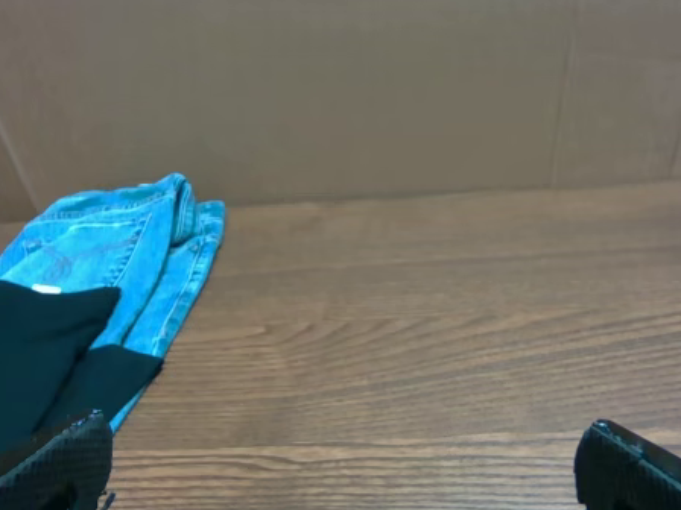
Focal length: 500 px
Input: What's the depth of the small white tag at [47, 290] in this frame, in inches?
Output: approximately 17.1 in
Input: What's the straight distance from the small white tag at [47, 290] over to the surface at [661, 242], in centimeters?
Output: approximately 56.9 cm
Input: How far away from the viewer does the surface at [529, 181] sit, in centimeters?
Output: approximately 60.5 cm
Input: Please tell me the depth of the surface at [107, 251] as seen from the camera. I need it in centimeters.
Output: approximately 48.6 cm
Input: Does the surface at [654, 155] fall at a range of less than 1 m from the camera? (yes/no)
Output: yes
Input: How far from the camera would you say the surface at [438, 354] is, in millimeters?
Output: approximately 358 mm
